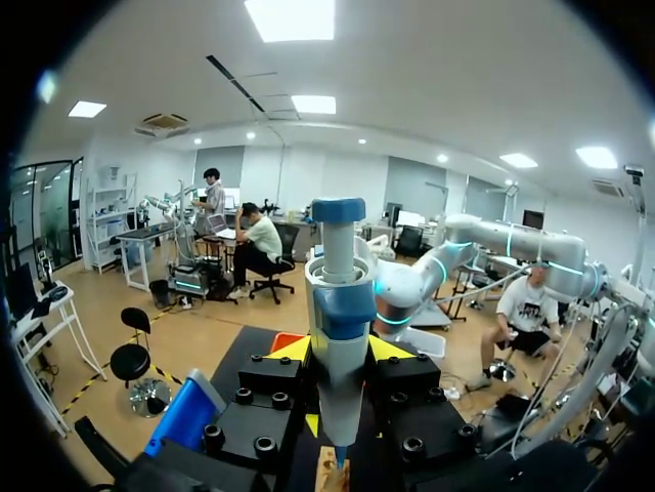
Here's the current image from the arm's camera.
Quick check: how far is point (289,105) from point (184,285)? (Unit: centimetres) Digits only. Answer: 286.0
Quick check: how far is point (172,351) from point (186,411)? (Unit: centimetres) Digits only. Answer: 179.9
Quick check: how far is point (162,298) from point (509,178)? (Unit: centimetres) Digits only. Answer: 693.5
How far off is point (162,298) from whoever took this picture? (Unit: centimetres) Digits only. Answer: 184.9
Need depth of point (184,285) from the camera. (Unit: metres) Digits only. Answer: 2.175
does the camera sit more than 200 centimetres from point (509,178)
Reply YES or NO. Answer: YES
